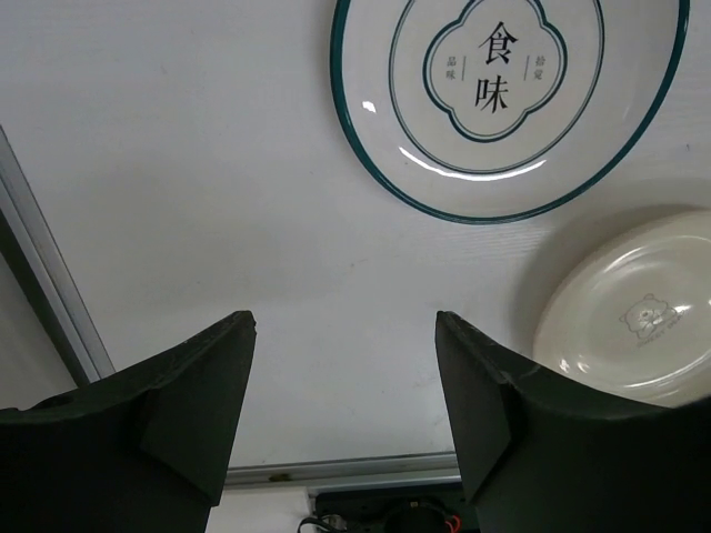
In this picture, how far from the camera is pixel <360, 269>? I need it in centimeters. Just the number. 30.5
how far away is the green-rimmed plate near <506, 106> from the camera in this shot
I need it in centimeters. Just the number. 25.0
